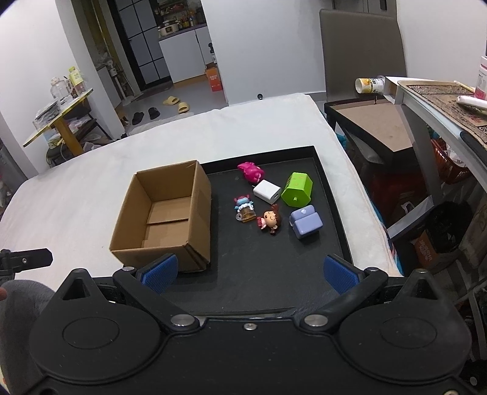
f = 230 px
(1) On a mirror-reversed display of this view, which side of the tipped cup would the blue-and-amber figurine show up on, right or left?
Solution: Right
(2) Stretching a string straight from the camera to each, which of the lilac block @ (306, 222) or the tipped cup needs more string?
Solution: The tipped cup
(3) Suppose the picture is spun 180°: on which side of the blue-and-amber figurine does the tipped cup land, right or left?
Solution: Left
